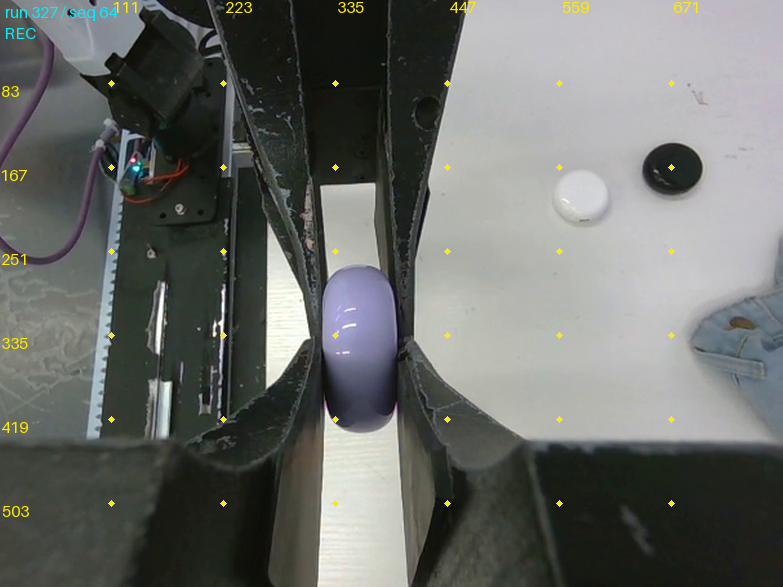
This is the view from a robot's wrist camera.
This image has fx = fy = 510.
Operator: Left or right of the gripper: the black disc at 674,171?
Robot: right
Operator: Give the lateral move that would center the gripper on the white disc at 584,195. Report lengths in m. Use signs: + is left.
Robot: -0.196
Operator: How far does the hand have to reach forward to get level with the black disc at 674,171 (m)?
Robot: 0.286
